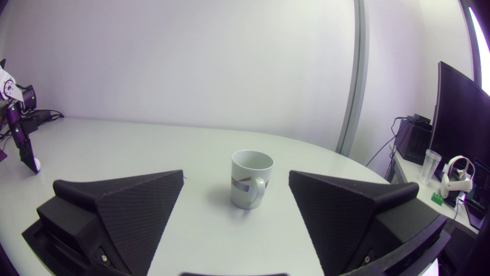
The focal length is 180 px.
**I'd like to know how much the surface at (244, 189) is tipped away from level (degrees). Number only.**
86

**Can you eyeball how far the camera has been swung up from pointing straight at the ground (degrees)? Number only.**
70

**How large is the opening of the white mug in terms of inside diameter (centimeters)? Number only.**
7.5

